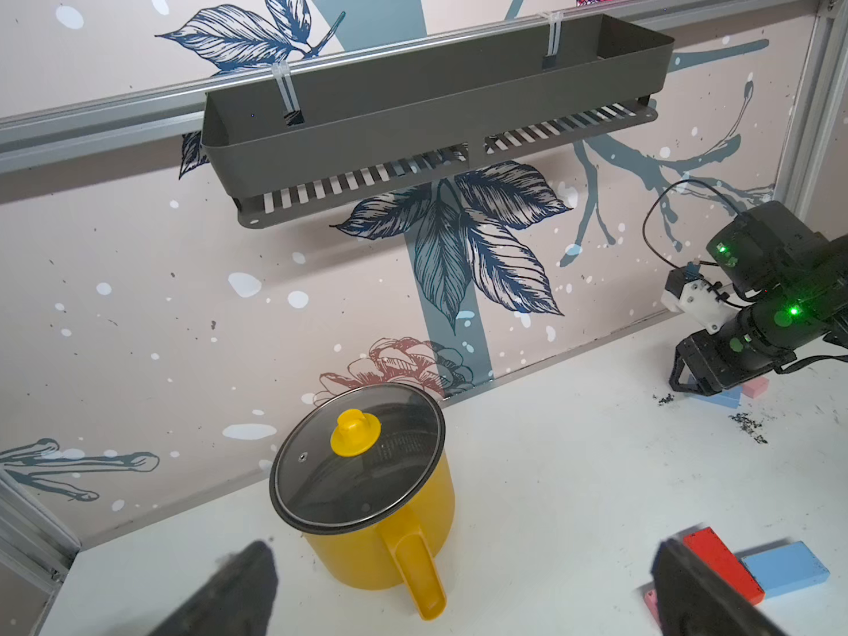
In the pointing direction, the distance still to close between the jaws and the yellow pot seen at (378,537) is 155 millimetres.
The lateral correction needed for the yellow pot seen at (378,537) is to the left.
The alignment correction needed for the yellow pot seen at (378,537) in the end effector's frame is 68 millimetres to the left and 197 millimetres down.
